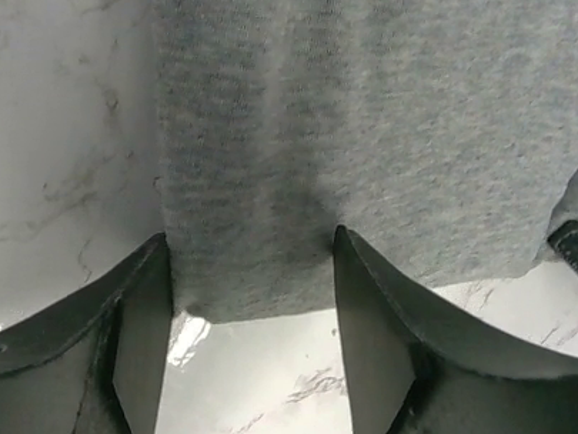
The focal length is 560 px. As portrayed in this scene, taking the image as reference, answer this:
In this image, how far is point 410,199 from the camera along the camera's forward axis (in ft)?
0.546

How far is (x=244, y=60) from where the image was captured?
0.403 ft

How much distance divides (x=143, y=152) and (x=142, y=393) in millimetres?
59

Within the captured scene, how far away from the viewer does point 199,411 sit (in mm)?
183

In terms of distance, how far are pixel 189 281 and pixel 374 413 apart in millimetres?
60

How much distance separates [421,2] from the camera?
140 mm

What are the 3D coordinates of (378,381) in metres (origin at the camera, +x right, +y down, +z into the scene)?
(0.015, 0.028, 0.099)

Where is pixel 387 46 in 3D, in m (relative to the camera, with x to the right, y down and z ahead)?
(0.025, -0.043, 0.141)

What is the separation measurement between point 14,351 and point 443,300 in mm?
68

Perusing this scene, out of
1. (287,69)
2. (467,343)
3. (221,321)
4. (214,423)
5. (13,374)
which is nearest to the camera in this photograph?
(13,374)

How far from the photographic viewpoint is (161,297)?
12.9 centimetres

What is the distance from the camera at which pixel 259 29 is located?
4.79 inches

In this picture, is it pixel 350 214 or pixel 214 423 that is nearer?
pixel 350 214

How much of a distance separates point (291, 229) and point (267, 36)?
0.051m

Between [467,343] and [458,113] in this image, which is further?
[458,113]

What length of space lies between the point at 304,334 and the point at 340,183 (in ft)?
0.221

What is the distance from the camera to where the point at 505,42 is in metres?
0.159

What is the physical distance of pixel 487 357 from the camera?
7.3 centimetres

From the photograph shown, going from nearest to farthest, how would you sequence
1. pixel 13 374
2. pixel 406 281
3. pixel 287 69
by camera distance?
1. pixel 13 374
2. pixel 406 281
3. pixel 287 69

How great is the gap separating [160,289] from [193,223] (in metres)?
0.018

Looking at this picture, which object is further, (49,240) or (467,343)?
(49,240)

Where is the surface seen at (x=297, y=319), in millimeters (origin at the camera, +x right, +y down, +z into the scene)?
(3, 34, 190)

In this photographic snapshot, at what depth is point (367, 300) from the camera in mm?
107
